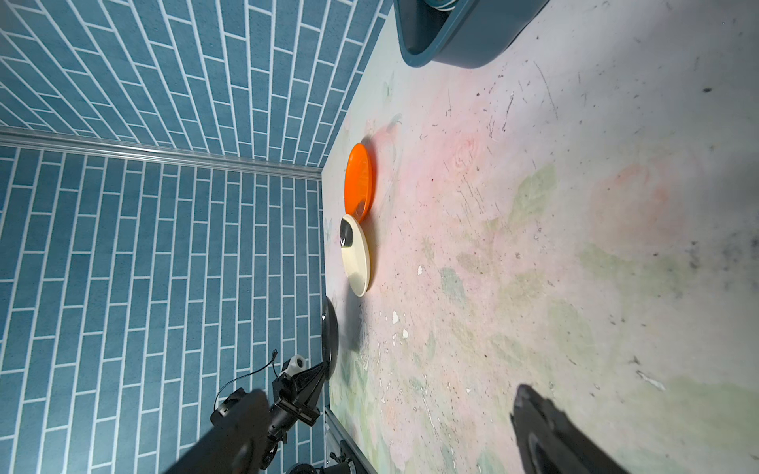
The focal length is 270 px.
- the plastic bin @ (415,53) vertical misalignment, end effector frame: 12 centimeters up
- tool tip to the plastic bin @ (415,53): 24 centimeters
